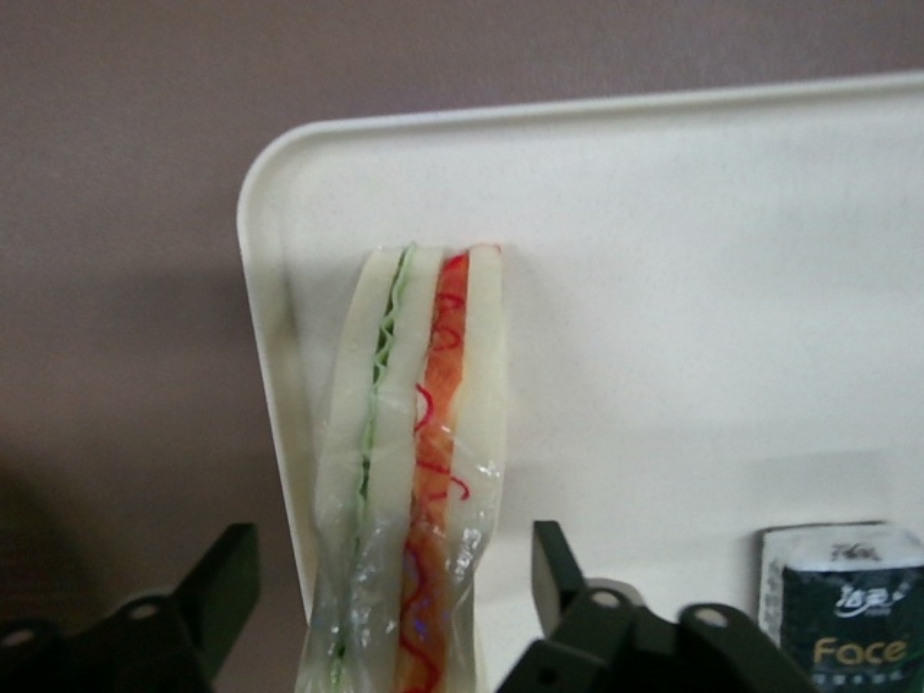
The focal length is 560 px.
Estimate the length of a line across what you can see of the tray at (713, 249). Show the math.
True size ≈ 18.3 cm
Edge pixels: (577, 103), (616, 577)
Apparent size = sqrt((616 - 577)^2 + (577 - 103)^2) = 476 px
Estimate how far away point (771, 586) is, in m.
0.215
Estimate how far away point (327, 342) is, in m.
0.210
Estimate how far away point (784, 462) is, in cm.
21.5
